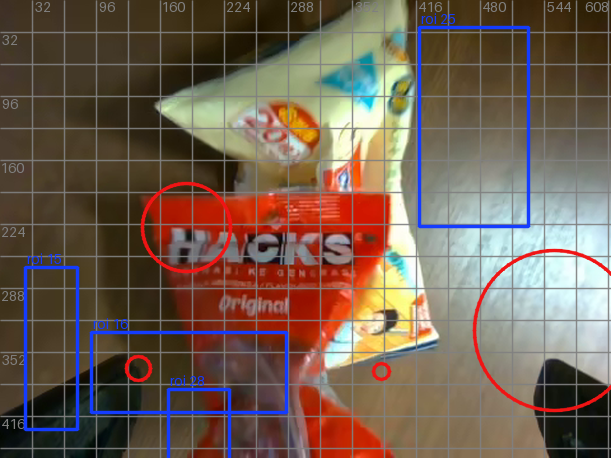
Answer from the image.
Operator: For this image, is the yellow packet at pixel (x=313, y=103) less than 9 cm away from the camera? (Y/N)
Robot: N
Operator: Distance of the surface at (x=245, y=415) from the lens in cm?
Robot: 19.8
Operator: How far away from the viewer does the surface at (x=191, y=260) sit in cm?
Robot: 20.1
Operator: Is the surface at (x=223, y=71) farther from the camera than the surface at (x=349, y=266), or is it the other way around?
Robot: surface at (x=223, y=71)
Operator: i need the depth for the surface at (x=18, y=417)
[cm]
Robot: 6.8
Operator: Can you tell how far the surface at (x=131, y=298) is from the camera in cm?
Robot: 24.8
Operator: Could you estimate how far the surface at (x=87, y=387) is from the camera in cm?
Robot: 7.9
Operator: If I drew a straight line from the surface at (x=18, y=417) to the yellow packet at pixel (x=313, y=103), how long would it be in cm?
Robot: 15.0
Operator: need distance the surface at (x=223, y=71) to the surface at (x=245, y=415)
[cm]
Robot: 18.9
